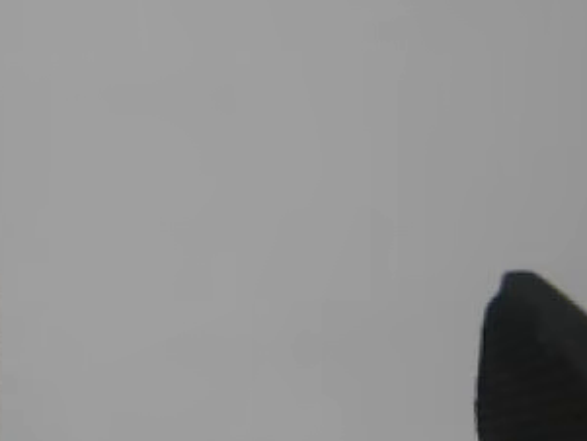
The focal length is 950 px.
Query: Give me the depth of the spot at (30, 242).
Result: 682 mm
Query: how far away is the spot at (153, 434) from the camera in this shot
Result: 718 mm
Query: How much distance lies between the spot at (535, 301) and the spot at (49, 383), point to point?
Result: 652 mm
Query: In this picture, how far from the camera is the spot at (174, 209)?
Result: 654 mm
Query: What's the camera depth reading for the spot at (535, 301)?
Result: 111 mm
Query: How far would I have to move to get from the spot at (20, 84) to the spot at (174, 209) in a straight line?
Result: 136 mm
